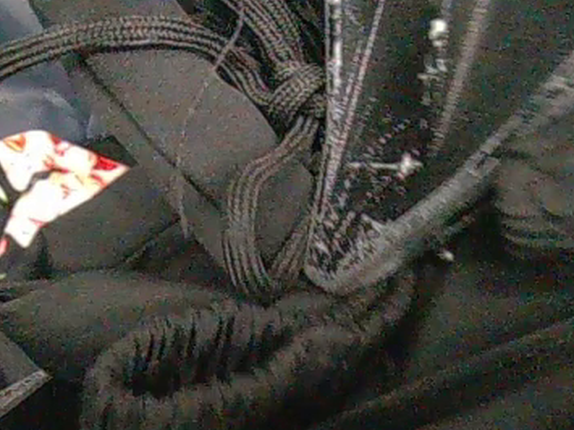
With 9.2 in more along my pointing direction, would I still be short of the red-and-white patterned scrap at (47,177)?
no
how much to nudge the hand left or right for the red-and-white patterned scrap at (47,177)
left 3.1 in
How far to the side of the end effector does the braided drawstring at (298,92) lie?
right 0.3 in
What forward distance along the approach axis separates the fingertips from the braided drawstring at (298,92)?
0.5 in
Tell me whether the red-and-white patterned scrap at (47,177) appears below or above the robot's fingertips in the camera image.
above
